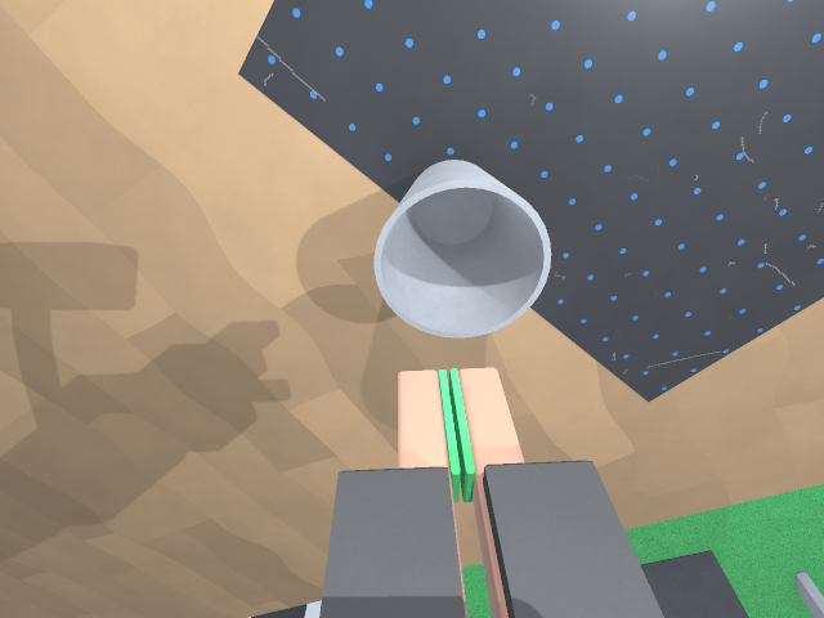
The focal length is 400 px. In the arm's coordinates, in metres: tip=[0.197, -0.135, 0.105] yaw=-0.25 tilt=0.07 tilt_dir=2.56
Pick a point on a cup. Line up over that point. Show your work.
Cup: pixel (461, 252)
Where the gripper would land: (437, 201)
Error right in the picture ≈ 0.014 m
Error up in the picture ≈ -0.027 m
Picture right, in the arm's axes = (cos(yaw), sin(yaw)) = (cos(-0.25), sin(-0.25)) = (0.969, -0.247)
Picture up, in the arm's axes = (-sin(yaw), cos(yaw)) = (0.247, 0.969)
Move = error right * picture right + error up * picture up = 0.014 * (0.969, -0.247) + (-0.027) * (0.247, 0.969) = (0.007, -0.030) m
Target = tip + move = (0.197, -0.135) + (0.007, -0.030) = (0.204, -0.165) m
Length of the move = sqrt(0.007^2 + (-0.030)^2) = 0.031 m
Lined up already (within 0.02 m)? 0.031 >= 0.02, so no
